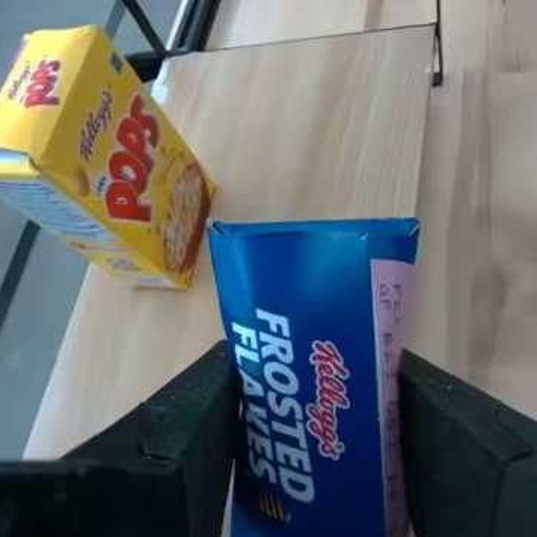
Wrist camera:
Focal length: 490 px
Prompt: Please work out how wide the yellow box at pixel (80, 153) is. Answer in metres. Tell me briefly.
Response: About 0.076 m, judging by the image.

Prompt: What's the distance from my viewpoint to the yellow box at pixel (80, 153)? Answer in metres. Tell me briefly.
Response: The depth is 0.196 m.

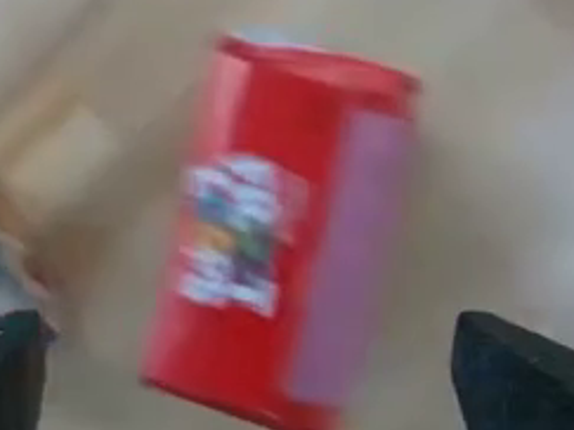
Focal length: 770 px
Prompt: Please work out how wide the red cereal box at pixel (298, 166) is. Answer in metres. Tell me briefly.
Response: About 0.039 m, judging by the image.

Prompt: What's the distance from my viewpoint to the red cereal box at pixel (298, 166)? Answer in metres. Tell me briefly.
Response: The depth is 0.141 m.

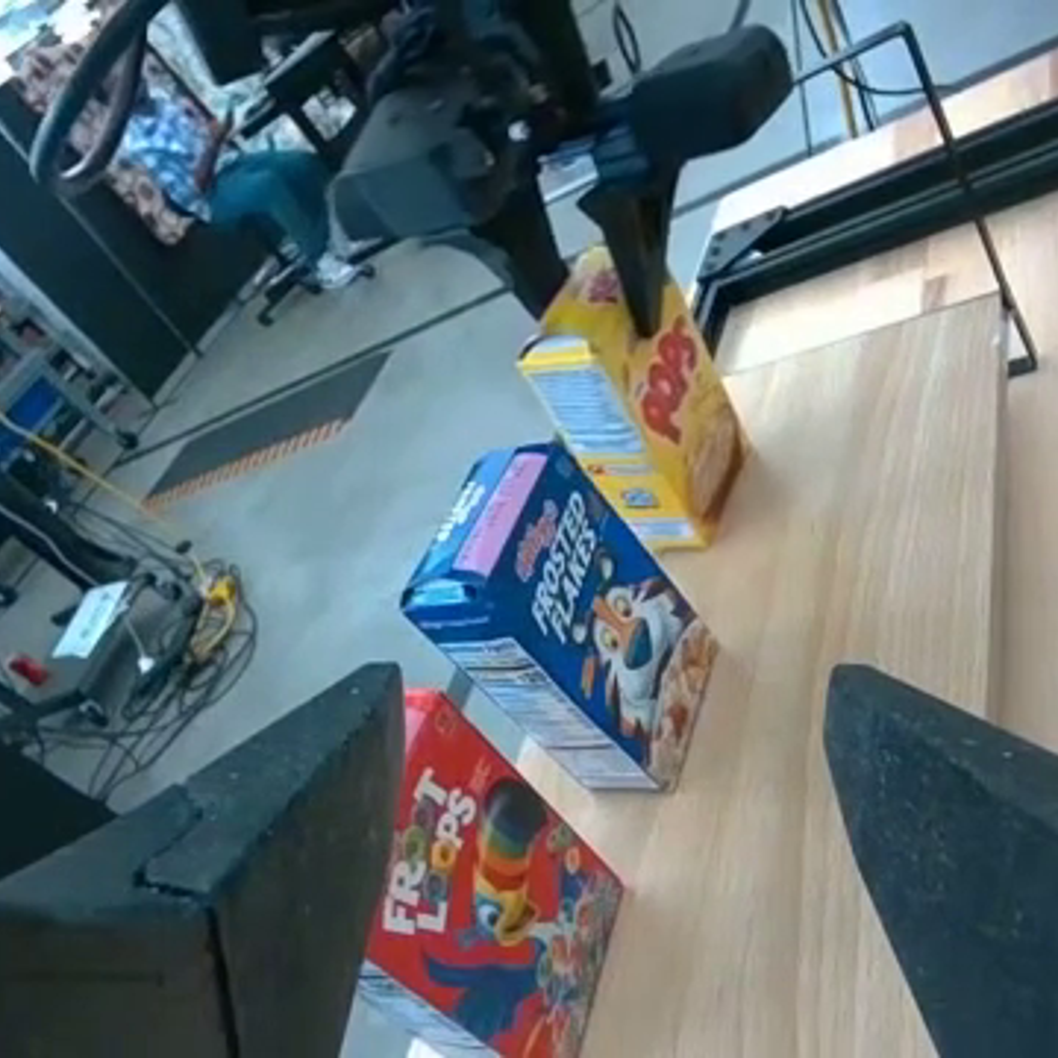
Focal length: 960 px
Prompt: Please work out how wide the blue box at pixel (545, 603) is. Answer in metres. Tell me briefly.
Response: About 0.079 m, judging by the image.

Prompt: What's the distance from my viewpoint to the blue box at pixel (545, 603)? Answer in metres. Tell me briefly.
Response: The depth is 0.318 m.

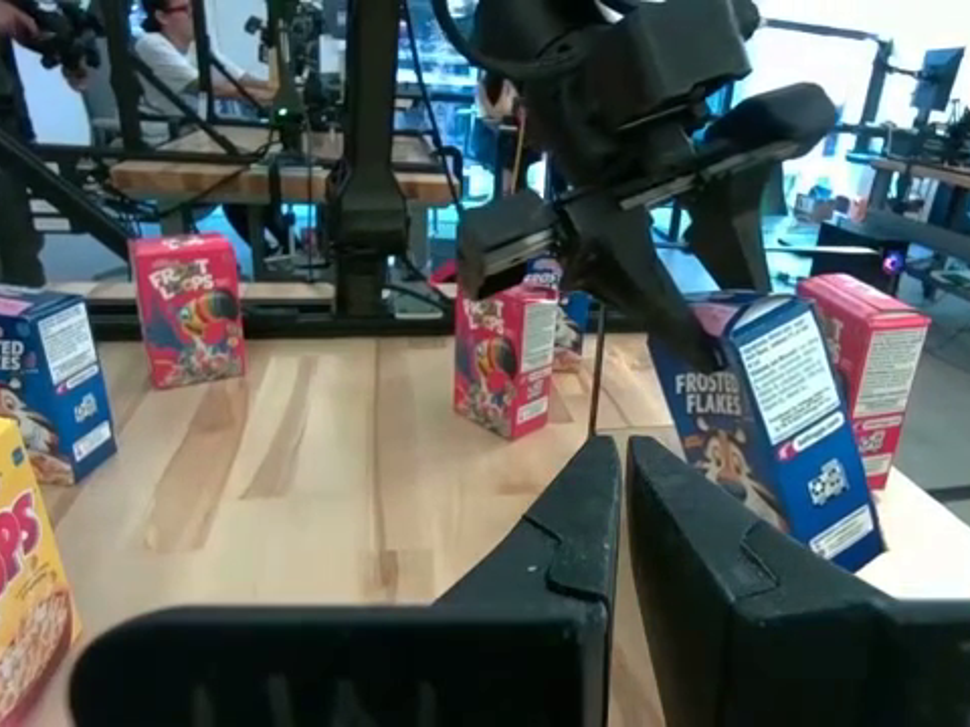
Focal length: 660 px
Prompt: What's the distance from my viewpoint to the red box at pixel (186, 265)? Answer in metres. Tell me briefly.
Response: The depth is 0.532 m.

